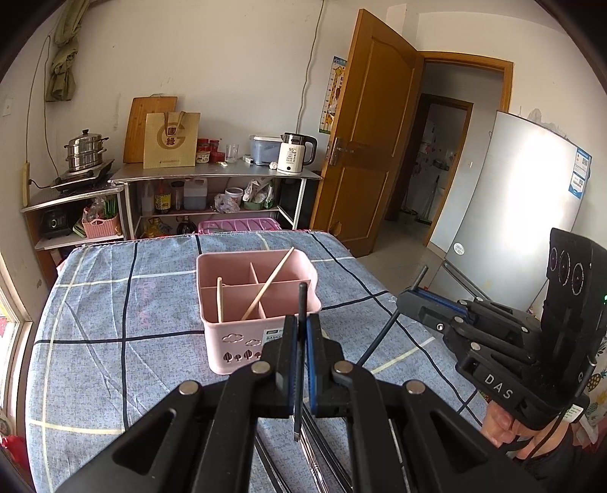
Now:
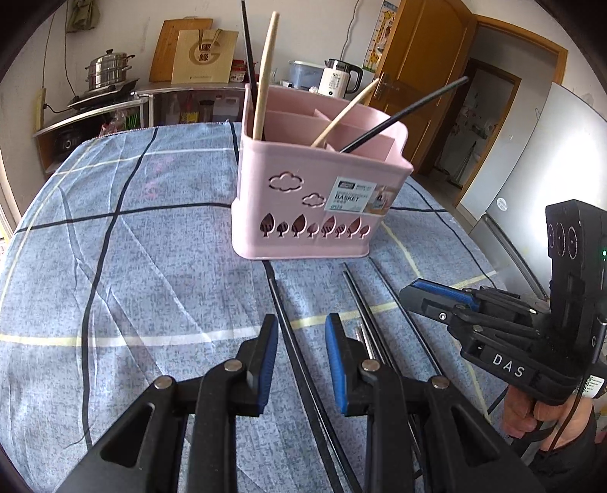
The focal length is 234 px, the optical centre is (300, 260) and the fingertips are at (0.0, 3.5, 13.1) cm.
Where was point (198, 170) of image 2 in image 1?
[176, 297]
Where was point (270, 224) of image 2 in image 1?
[229, 356]
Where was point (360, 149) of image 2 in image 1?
[285, 296]
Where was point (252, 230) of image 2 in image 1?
[219, 360]
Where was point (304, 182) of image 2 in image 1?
[244, 336]
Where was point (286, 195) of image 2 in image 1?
[234, 343]
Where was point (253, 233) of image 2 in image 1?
[220, 362]
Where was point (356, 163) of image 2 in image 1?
[275, 321]
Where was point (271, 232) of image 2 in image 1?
[231, 360]
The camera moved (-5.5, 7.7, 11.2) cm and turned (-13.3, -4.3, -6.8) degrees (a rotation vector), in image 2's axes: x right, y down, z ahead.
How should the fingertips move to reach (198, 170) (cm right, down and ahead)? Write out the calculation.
In image 1: (176, 297)
Lens distortion: too large to triangulate
Depth by eye: about 28.5 cm
Right of the camera: about -14.1 cm
Down from the camera: about -12.6 cm
Offset = (right, down, depth) - fingertips = (-14.1, -12.6, 28.5) - (0.0, 3.5, 13.1) = (-14.1, -16.1, 15.4) cm
Between the fingers? no
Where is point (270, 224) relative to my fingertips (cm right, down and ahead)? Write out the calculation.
In image 1: (229, 356)
Lens distortion: too large to triangulate
Depth by eye: about 19.3 cm
Right of the camera = (x - centre x) * depth / focal length = (270 - 300) * 19.3 / 234 = -2.5 cm
Down from the camera = (y - centre y) * depth / focal length = (224 - 260) * 19.3 / 234 = -3.0 cm
Offset = (right, down, depth) - fingertips = (-2.5, -3.0, 19.3) - (0.0, 3.5, 13.1) = (-2.5, -6.5, 6.2) cm
Between the fingers? no
